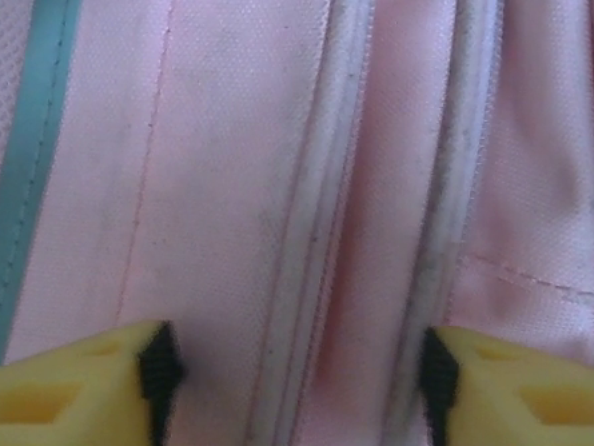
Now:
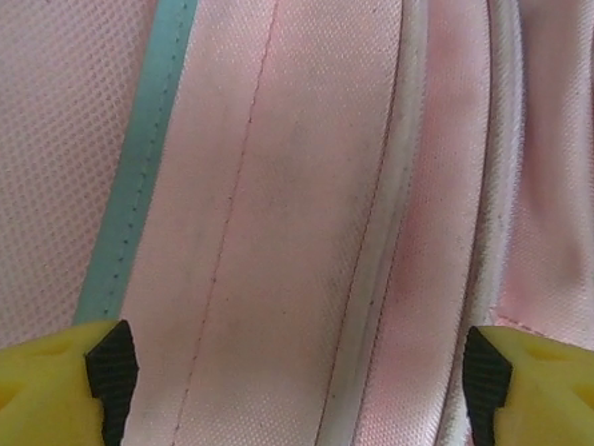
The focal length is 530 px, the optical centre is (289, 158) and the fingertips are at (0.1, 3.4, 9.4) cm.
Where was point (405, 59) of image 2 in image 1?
out of view
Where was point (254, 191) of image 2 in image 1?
[178, 113]
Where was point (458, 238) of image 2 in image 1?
[418, 159]
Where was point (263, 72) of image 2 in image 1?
out of view
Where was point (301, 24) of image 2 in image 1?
out of view
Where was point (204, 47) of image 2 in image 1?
out of view
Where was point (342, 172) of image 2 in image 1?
[276, 84]
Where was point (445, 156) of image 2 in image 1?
[402, 63]
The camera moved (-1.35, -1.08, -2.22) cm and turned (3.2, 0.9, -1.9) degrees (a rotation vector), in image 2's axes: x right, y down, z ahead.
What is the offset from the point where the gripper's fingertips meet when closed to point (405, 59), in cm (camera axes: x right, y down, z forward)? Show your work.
Match in image 1: out of view, so can't triangulate
Depth ≈ 11.6 cm
Right of the camera = (x - centre x) × depth / focal length = (405 - 289) × 11.6 / 530 = 2.5 cm
Down from the camera = (y - centre y) × depth / focal length = (59 - 158) × 11.6 / 530 = -2.2 cm
From the fingertips = (right, down, depth) - fingertips = (2.5, -2.2, 11.6) - (0.1, 3.4, 9.4) = (2.4, -5.6, 2.2) cm
Between the fingers? no
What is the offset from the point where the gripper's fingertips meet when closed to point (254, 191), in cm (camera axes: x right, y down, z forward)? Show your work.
Match in image 1: (178, 113)
Lens distortion: small
With the camera's turn undone = (178, 113) rotated by (-3.2, -0.9, 1.9) degrees = (171, 139)
Parallax in x = 171 - 254 = -83 px
Pixels from centre = 171 - 289 = -118 px
Depth = (focal length × move right - pixels from centre × move ahead) / parallax = (530 × (-1.35) - (-118) × (-2.22)) / (-83) = (-715.5 - 261.96) / (-83) = -977.46 / (-83) = 11.8 cm
Right of the camera = (x - centre x) × depth / focal length = (254 - 289) × 11.8 / 530 = -0.8 cm
Down from the camera = (y - centre y) × depth / focal length = (191 - 158) × 11.8 / 530 = 0.7 cm
From the fingertips = (right, down, depth) - fingertips = (-0.8, 0.7, 11.8) - (0.1, 3.4, 9.4) = (-0.9, -2.7, 2.4) cm
Between the fingers? no
